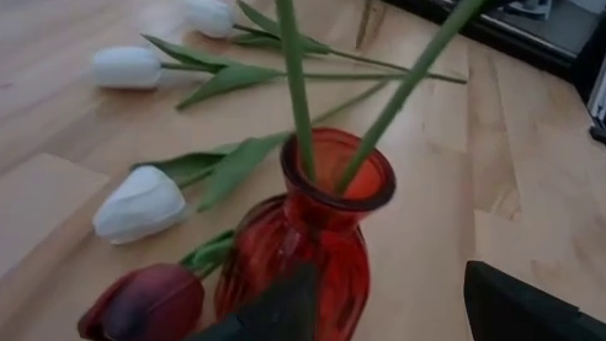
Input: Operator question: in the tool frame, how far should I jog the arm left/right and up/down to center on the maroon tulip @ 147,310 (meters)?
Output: Left: 0.092 m / down: 0.033 m
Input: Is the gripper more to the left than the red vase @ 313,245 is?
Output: Nope
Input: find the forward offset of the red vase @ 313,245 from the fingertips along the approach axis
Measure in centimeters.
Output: 3.0 cm
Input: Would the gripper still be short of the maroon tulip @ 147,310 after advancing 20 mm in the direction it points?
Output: Yep
